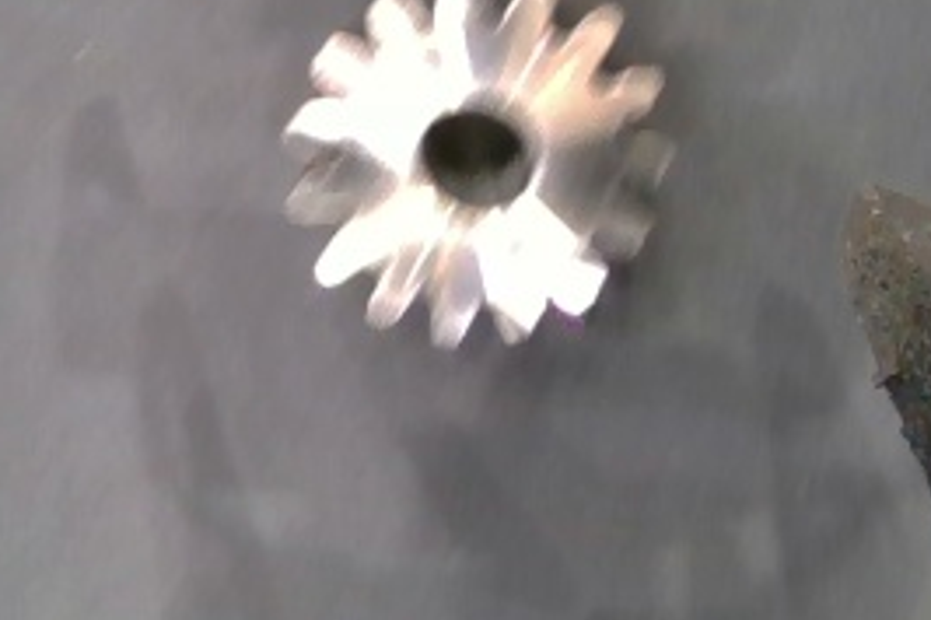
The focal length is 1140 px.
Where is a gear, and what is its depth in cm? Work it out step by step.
Position in the image: (463, 138)
Opposite edges: (307, 161), (667, 143)
Span in the image = √((667 − 307)² + (161 − 143)²) = 360 px
Actual span ≈ 5.2 cm
Distance from the camera = focal length × actual span ÷ span in the image = 1140 × 5.2 ÷ 360 = 16.5 cm
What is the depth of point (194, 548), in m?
0.209
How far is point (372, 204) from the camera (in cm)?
15.3
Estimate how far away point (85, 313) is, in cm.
19.7
